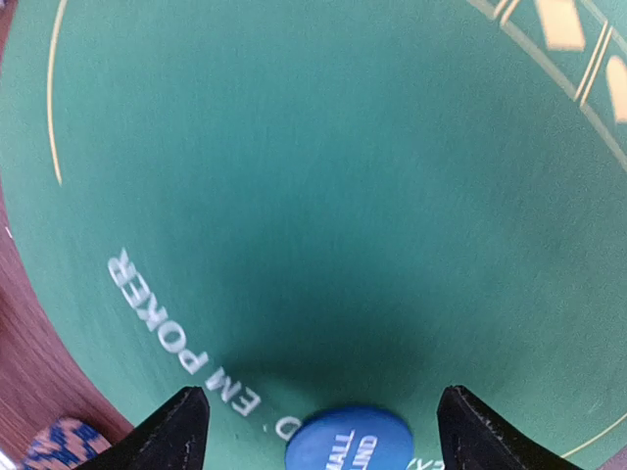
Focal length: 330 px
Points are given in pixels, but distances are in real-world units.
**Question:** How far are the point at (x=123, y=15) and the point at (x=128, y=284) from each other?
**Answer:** 9.8 cm

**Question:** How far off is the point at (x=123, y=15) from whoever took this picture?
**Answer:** 8.9 cm

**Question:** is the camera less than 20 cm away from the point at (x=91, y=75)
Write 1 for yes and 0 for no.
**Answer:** 1

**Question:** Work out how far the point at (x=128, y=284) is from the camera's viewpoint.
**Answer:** 9.9 cm

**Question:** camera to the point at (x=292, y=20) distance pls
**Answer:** 9.1 cm

